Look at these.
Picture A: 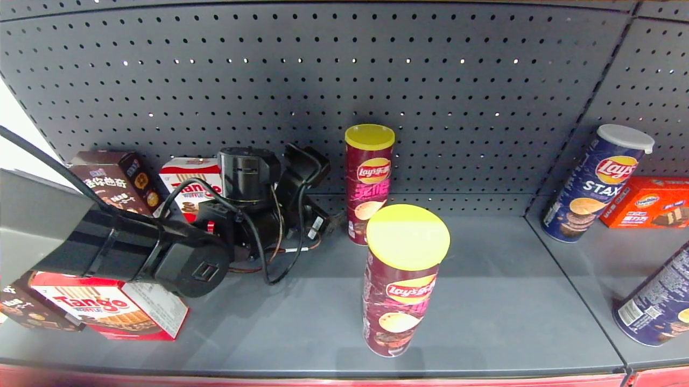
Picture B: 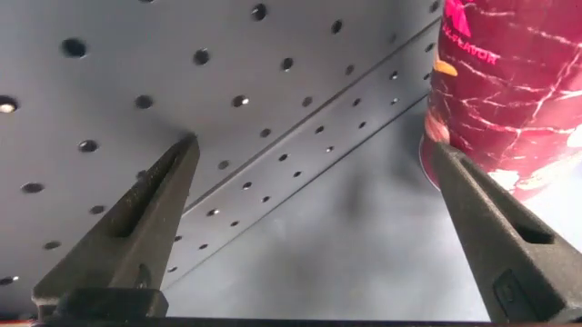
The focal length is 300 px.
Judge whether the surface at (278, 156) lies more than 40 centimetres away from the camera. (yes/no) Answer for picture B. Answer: No
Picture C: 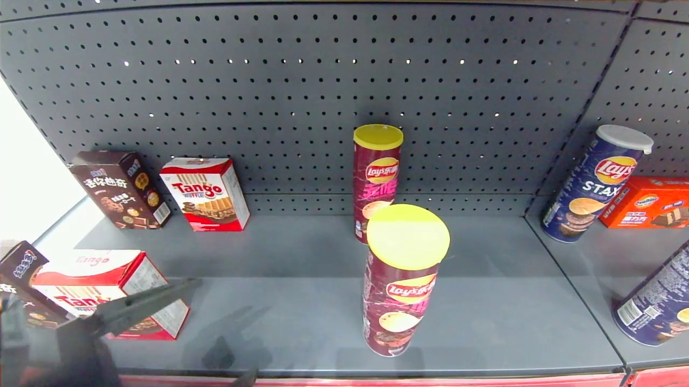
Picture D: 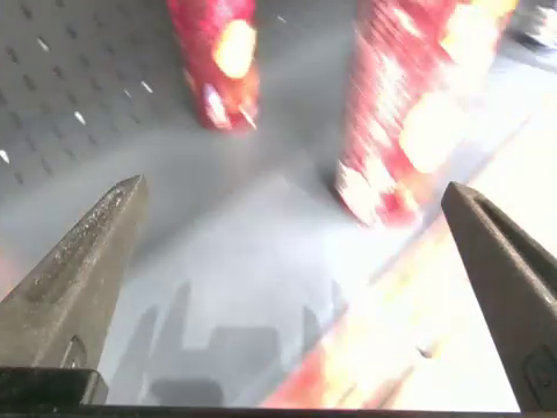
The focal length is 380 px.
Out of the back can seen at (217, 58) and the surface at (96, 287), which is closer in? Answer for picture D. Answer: The surface at (96, 287)
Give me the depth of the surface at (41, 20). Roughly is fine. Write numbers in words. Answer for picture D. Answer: Twenty-nine centimetres
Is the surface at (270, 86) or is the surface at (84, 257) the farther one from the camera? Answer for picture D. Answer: The surface at (270, 86)
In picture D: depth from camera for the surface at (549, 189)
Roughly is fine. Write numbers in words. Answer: Thirty-six centimetres
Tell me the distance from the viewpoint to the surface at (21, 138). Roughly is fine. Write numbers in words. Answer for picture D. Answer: Thirty-three centimetres
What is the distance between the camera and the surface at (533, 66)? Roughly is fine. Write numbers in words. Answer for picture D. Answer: Fifty-one centimetres
